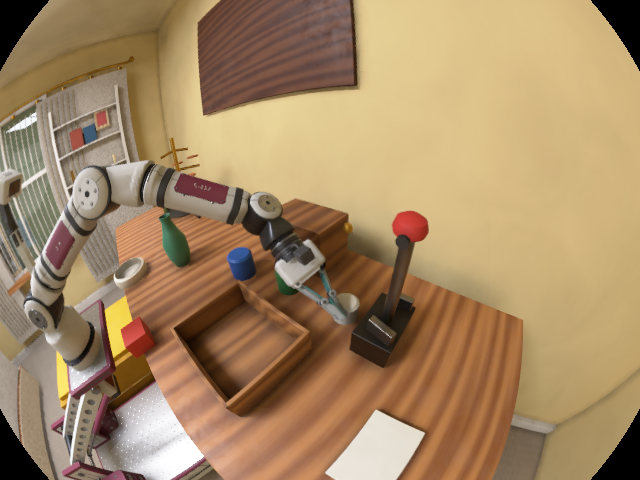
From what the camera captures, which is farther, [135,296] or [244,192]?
[135,296]

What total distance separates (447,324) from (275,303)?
1.360 ft

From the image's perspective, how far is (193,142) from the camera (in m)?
1.360

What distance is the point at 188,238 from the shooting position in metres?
0.782

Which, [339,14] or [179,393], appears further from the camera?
[339,14]

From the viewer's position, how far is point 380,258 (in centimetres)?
78.3

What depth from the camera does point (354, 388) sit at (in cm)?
32.6

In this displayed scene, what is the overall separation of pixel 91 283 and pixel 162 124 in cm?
191.0

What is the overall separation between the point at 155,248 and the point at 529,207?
1281 millimetres

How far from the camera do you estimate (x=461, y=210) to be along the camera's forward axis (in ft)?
1.684

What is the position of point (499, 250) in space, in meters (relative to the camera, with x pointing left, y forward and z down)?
(-0.514, 0.475, 0.030)

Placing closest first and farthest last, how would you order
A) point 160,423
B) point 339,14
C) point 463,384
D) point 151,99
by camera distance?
point 463,384 < point 339,14 < point 160,423 < point 151,99

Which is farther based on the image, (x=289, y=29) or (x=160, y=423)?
(x=160, y=423)

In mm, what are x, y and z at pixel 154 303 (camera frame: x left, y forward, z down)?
(482, 488, 185)

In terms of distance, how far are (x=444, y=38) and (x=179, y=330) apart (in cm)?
91.5

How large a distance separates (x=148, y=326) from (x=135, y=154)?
6.474 feet

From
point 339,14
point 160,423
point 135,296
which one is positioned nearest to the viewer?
point 339,14

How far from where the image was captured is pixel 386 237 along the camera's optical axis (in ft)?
2.375

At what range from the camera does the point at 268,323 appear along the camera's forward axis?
0.451 m

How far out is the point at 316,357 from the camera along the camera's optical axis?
0.385 m

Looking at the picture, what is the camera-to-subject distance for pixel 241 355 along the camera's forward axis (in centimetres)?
38.0

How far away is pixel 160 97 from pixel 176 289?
2254mm

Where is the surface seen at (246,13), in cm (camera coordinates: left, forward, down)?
(31.8, 53.5, -98.1)
